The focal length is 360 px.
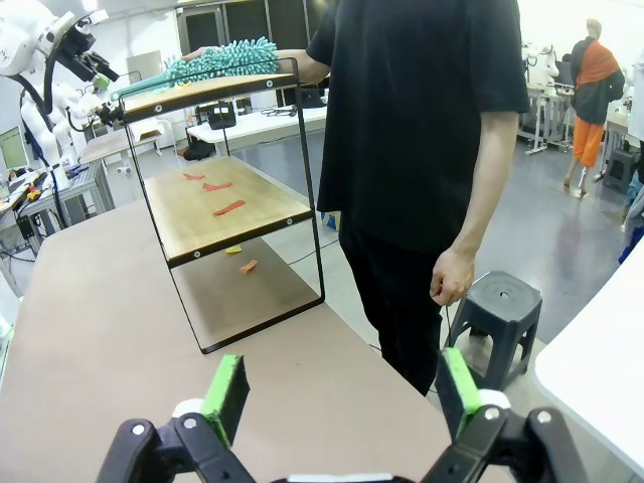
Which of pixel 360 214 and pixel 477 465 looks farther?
pixel 360 214

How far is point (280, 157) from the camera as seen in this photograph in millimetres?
3927

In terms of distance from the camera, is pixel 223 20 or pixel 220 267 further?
pixel 223 20

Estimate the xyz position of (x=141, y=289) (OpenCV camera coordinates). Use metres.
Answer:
(-0.359, 0.075, 0.653)

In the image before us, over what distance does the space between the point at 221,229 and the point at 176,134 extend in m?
4.984

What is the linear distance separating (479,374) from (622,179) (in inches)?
100.71

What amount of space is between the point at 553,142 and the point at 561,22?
1.675 meters

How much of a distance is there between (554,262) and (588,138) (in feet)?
3.983

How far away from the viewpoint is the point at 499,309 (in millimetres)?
1087

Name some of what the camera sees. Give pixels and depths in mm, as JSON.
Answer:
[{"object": "dark stool", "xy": [498, 308], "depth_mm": 1093}, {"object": "shelf", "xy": [221, 202], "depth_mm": 549}]

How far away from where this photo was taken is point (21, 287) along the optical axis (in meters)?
1.848

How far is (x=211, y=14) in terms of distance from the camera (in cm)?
529.5

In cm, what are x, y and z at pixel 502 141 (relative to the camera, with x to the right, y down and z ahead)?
(26.8, -16.4, 48.1)

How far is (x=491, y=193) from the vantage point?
508 millimetres

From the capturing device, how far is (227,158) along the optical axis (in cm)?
76.9

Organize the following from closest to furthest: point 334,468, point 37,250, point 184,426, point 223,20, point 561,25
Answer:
point 184,426 → point 334,468 → point 37,250 → point 561,25 → point 223,20

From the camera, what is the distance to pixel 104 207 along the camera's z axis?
205.6cm

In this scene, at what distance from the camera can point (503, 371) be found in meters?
1.080
